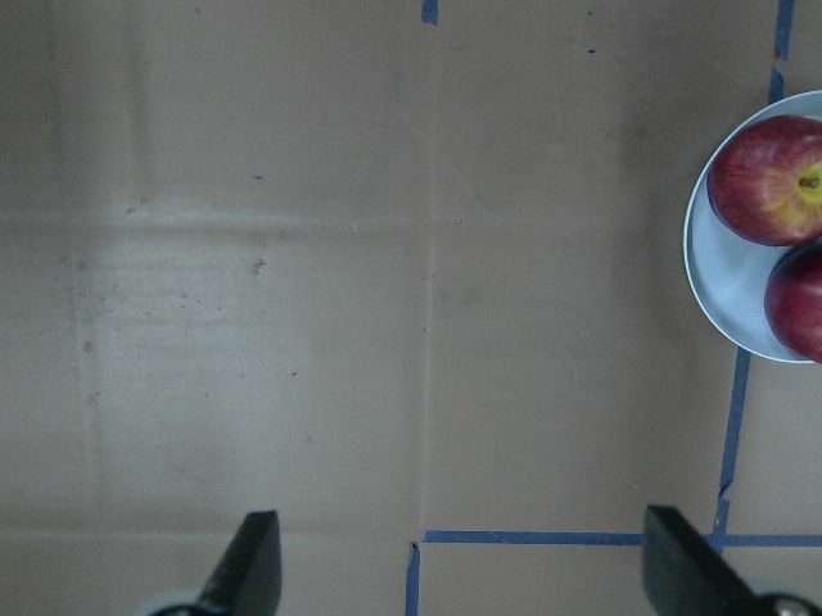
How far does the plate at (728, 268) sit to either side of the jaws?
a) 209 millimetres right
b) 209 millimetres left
a
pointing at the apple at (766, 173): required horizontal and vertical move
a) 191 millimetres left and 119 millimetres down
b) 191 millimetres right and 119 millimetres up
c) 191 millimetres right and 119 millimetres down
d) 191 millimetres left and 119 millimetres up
b
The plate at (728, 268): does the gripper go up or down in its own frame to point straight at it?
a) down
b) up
b
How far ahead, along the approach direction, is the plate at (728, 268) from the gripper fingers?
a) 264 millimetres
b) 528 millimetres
a
